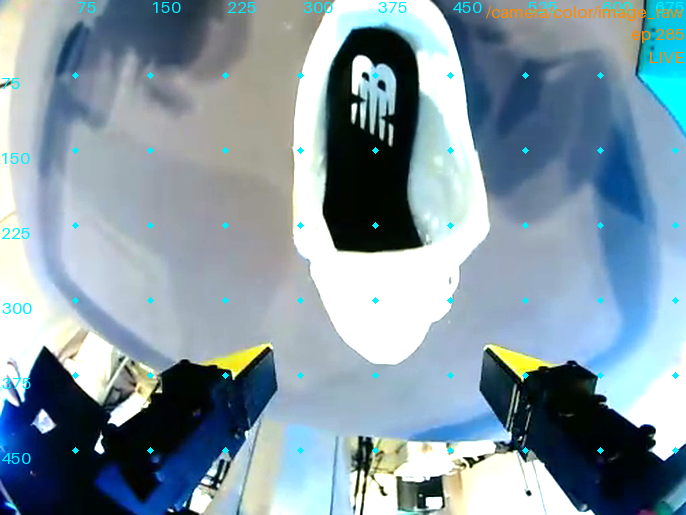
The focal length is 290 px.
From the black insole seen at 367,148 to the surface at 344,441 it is 87.4 centimeters.
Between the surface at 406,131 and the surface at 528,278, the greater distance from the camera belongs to the surface at 528,278.
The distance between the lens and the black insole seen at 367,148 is 17.8 centimeters.
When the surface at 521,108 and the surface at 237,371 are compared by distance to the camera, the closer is the surface at 237,371.
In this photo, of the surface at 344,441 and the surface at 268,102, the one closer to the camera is the surface at 268,102.
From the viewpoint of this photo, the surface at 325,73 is 12.1 centimeters away.
